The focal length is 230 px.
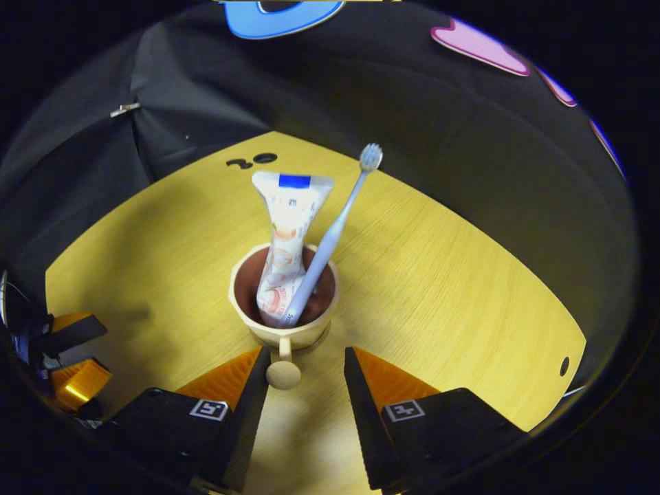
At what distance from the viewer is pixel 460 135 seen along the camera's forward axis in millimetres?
232

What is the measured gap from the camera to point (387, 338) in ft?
0.729

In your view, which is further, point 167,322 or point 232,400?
point 167,322

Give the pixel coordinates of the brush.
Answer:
[342, 213]

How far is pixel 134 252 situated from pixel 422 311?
1.482ft

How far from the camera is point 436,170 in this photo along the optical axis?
1.063 feet

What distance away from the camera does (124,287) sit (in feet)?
0.729

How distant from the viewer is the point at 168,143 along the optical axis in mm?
549

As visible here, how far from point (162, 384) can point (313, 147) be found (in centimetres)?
59.5

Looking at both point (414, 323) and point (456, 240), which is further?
point (456, 240)

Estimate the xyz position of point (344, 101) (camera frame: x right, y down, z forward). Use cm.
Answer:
(3.4, -29.1, 30.8)

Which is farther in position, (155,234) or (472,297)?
(155,234)

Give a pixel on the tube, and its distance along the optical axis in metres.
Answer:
[288,227], 0.136 metres

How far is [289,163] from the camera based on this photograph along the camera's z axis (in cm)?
44.0

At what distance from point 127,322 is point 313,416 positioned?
278mm

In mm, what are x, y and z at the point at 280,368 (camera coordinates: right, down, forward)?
(-28, 82, 111)

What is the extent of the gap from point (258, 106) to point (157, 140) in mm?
444

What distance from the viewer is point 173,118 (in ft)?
1.542

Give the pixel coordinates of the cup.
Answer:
(252, 320)

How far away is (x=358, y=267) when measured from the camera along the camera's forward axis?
0.282m
